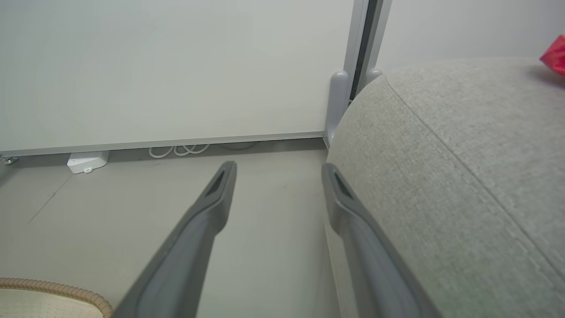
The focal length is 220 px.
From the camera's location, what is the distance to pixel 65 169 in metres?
0.600

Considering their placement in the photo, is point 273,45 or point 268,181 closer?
point 273,45

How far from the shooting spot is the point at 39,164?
615 millimetres

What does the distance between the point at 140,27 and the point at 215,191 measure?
1.520 feet

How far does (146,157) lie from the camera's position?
2.086 ft

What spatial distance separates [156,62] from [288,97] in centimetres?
28.9

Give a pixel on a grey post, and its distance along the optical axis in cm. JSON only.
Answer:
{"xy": [337, 102], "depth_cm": 52.5}

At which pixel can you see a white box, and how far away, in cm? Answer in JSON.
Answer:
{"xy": [85, 161], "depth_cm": 58.0}

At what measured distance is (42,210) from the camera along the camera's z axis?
491 mm

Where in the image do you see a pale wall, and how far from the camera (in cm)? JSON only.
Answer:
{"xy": [176, 66], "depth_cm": 44.5}

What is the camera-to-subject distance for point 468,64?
19.7cm

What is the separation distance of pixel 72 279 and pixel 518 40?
105.3 cm

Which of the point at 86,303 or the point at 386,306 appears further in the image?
the point at 86,303

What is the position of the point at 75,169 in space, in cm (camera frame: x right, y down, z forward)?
(-57.5, 3.5, 58.0)

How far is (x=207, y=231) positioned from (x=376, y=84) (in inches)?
9.29

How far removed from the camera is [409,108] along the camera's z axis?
174mm

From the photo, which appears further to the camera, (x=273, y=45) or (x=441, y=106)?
(x=273, y=45)

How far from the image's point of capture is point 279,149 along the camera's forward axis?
2.157 feet

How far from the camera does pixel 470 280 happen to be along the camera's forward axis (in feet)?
0.306

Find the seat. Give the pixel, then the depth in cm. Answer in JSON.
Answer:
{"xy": [441, 155], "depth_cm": 13.2}

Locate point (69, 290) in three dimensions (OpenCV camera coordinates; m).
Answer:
(-0.239, 0.151, 0.228)
